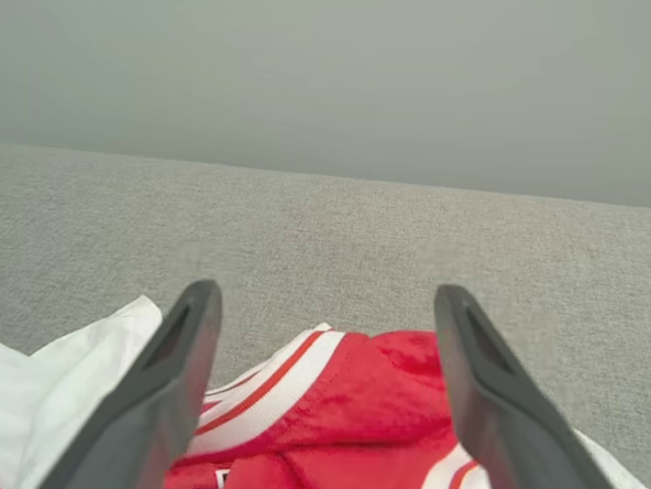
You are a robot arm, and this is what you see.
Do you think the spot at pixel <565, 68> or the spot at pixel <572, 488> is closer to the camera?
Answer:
Should be the spot at pixel <572, 488>.
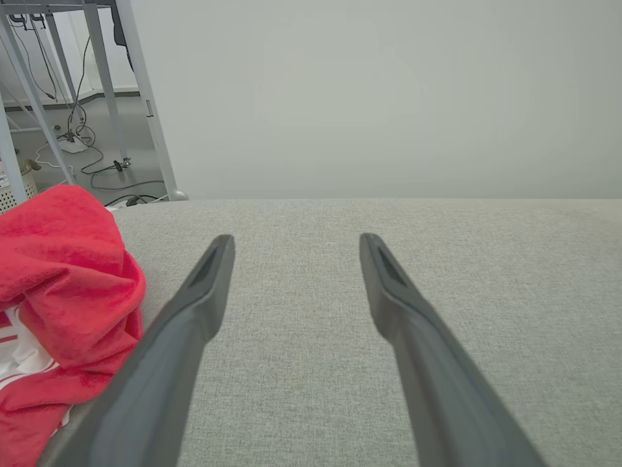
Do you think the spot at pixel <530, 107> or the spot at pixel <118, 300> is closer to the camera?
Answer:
Should be the spot at pixel <118, 300>.
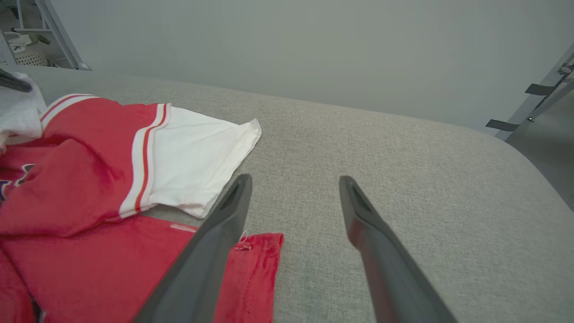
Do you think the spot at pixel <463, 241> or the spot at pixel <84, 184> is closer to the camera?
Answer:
Should be the spot at pixel <84, 184>.
